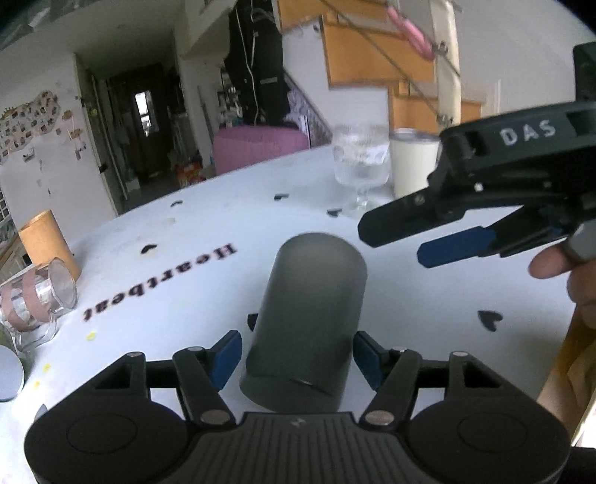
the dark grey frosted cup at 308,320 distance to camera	12.5 centimeters
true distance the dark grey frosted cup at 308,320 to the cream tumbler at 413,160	30.8 centimeters
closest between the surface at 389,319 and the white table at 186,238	The surface at 389,319
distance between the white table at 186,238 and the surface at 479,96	106.0 centimeters
